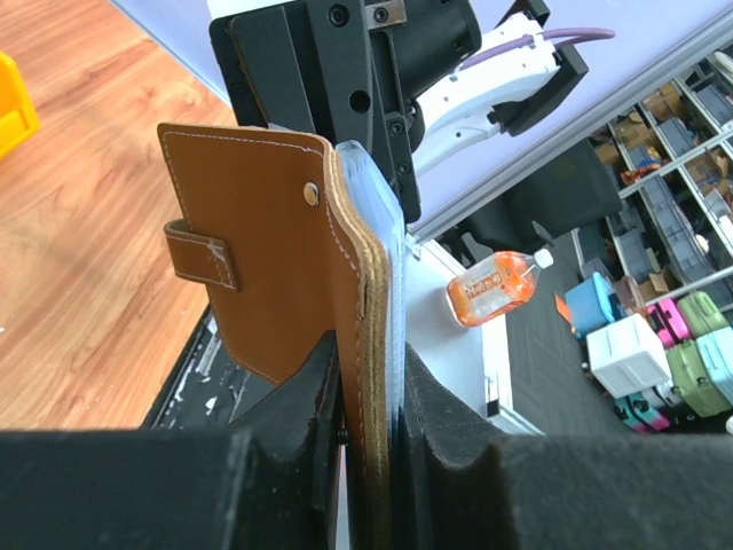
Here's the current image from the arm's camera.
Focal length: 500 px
* **pixel 522,83 distance to camera:** 43 centimetres
* **pixel 104,415 distance to camera:** 43 centimetres
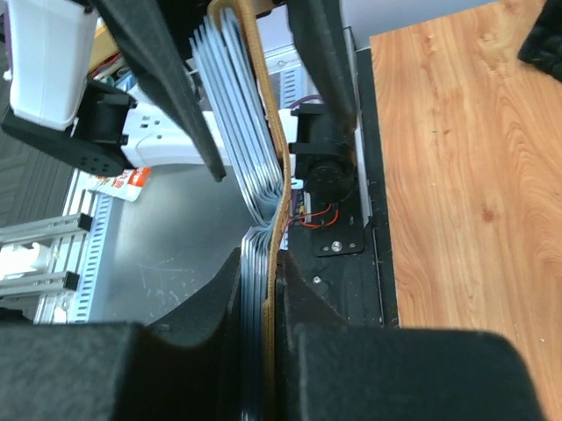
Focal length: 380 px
* **pixel 329,264 distance to camera:** 49 centimetres
* **pixel 473,255 distance to camera:** 44 centimetres
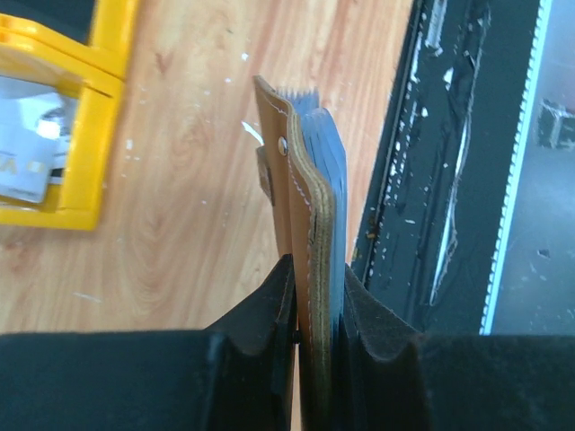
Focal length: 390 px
* **pixel 128,143 distance to camera:** 34 centimetres
* **pixel 475,126 distance to camera:** 36 centimetres
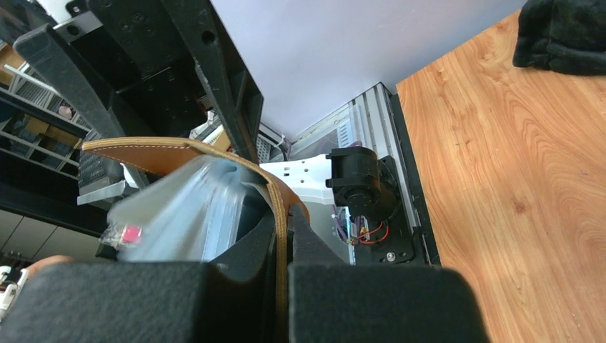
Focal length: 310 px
* **pixel 83,235 distance to camera:** 357 centimetres
* **pixel 60,159 distance to camera:** 386 centimetres
